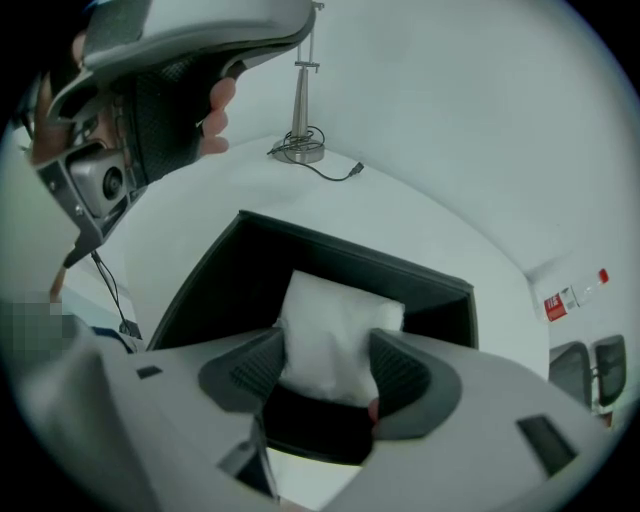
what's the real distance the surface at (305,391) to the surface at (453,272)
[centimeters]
Approximately 28.4 centimeters.
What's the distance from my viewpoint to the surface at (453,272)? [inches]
Approximately 8.5 inches.
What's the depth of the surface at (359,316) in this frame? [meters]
Approximately 0.097 meters.
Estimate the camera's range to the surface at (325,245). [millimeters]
Approximately 103 millimeters.
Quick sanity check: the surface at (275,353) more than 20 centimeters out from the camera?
No.
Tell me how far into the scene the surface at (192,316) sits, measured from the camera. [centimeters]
Approximately 8.3 centimeters.
